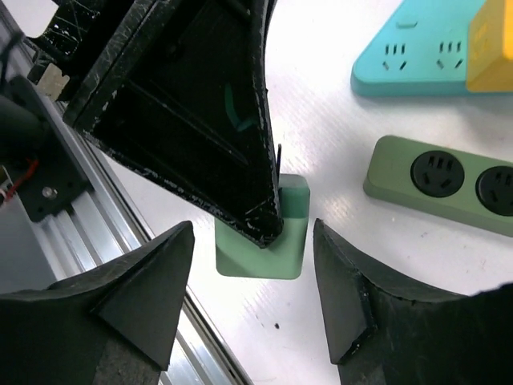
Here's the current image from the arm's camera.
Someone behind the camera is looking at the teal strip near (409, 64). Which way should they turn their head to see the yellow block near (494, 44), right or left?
right

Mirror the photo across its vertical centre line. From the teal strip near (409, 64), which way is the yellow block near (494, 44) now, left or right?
left

